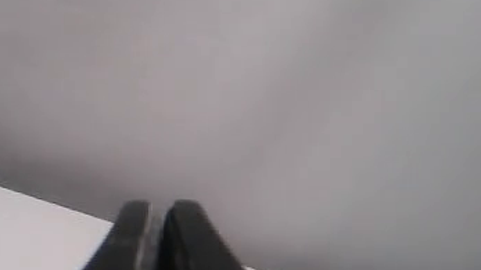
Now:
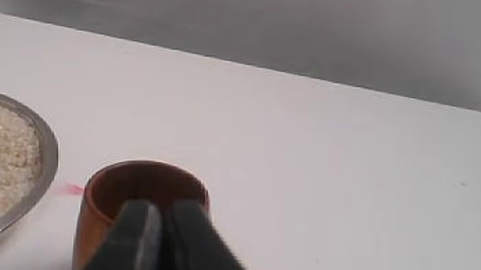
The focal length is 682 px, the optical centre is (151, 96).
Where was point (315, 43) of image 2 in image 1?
[256, 232]
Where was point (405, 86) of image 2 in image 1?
out of view
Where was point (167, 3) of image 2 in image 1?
[118, 177]
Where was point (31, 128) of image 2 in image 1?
out of view
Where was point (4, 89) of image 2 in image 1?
out of view
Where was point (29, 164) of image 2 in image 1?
out of view
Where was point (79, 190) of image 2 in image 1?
out of view
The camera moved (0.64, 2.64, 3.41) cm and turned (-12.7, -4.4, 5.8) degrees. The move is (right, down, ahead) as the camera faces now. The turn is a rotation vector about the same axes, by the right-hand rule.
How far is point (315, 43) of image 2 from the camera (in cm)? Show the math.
Same point in image 1: (256, 232)
Lens distortion: small
With the camera's turn undone = (256, 232) rotated by (12.7, 4.4, -5.8) degrees = (314, 66)
Shift in y = 66 − 43 = 23 px
Pixels from centre = 66 − 96 = -30 px
Depth = (focal length × move down − pixels from centre × move ahead) / shift = (682 × 2.64 − (-30) × 3.41) / 23 = (1800.48 − (-102.3)) / 23 = 1902.78 / 23 = 82.7 cm
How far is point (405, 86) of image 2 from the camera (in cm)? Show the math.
Same point in image 1: out of view, so can't triangulate
Estimated depth ≈ 79.5 cm
